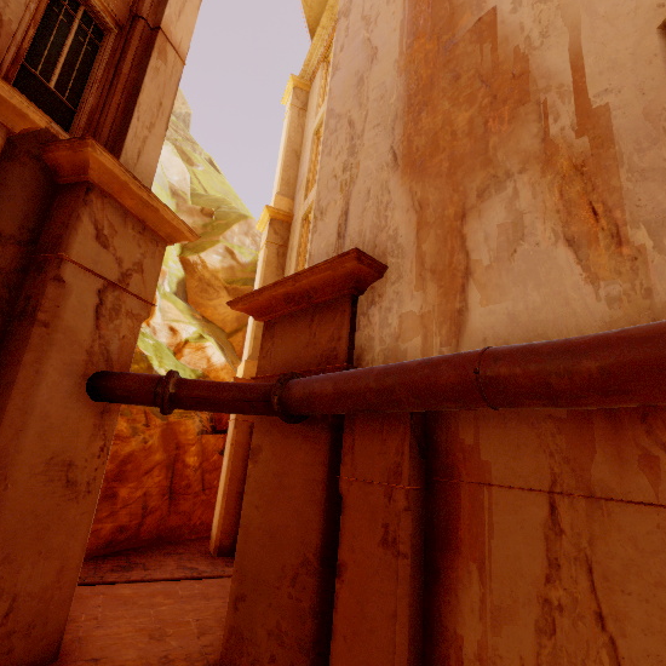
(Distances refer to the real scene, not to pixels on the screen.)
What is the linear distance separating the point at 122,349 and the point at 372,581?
219 inches

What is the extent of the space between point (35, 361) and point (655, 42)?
8.23 meters

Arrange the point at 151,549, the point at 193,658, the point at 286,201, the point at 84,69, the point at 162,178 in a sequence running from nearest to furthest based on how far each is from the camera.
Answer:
the point at 193,658 < the point at 84,69 < the point at 151,549 < the point at 286,201 < the point at 162,178

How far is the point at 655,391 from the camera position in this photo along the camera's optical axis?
2287mm

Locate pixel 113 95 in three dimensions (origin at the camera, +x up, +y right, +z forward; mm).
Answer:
(4474, -4136, 7364)

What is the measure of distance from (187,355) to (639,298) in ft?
53.1

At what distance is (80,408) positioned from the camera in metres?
6.12

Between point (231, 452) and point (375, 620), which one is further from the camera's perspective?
point (231, 452)

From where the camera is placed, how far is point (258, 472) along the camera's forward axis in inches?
251

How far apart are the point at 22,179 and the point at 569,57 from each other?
7604 mm

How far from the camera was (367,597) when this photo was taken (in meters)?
4.06

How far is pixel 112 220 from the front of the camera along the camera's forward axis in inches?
264

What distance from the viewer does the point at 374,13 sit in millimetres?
8013

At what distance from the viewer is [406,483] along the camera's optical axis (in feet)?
13.4

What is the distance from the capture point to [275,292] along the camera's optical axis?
6638mm

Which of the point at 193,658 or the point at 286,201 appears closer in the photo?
the point at 193,658

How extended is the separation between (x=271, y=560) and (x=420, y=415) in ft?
10.6

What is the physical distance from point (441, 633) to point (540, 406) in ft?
8.35

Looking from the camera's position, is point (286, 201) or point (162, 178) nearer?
point (286, 201)

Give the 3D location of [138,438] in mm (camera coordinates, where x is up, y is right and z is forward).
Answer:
(-3317, -6073, 12116)

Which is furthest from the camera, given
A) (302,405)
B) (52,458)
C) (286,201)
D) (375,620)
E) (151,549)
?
(286,201)

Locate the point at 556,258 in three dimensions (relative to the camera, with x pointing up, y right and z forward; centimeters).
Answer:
(76, 228, 394)

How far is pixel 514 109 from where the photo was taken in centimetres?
483
